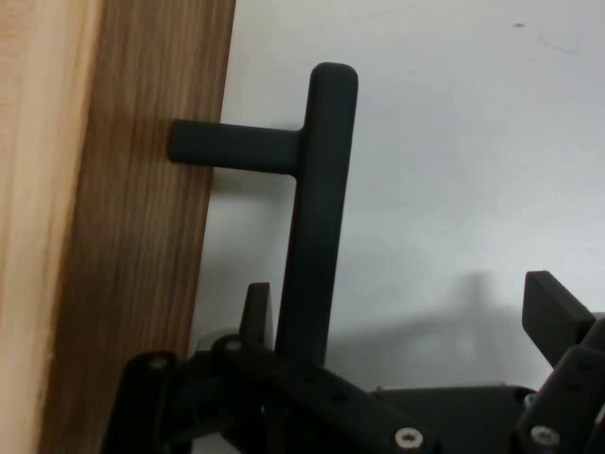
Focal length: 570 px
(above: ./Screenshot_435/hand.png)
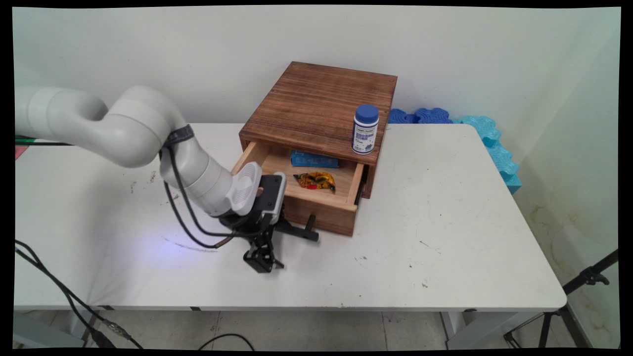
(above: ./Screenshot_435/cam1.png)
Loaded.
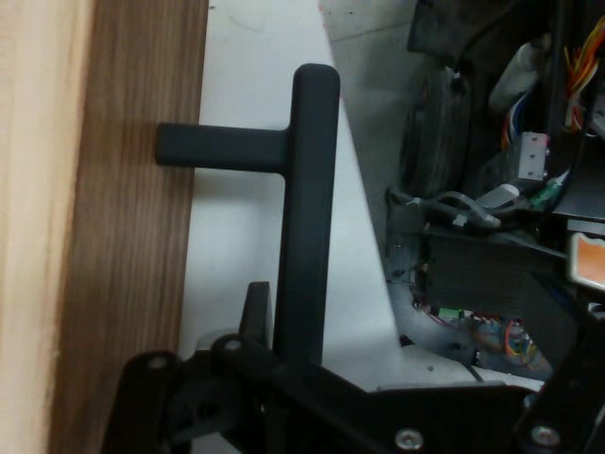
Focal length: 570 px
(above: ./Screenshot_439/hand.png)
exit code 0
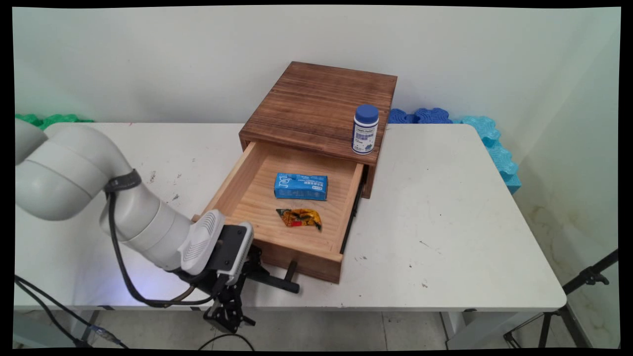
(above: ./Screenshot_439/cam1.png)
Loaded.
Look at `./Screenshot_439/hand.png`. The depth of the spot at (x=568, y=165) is 50.4 cm.
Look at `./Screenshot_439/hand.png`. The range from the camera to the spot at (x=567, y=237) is 55.4 cm.
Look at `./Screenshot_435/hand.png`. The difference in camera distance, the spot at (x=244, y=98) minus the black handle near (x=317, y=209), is 6.8 cm.
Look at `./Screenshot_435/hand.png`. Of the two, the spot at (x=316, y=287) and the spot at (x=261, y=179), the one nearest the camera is the spot at (x=316, y=287).
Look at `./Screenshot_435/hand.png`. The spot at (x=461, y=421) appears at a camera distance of 10.6 cm.
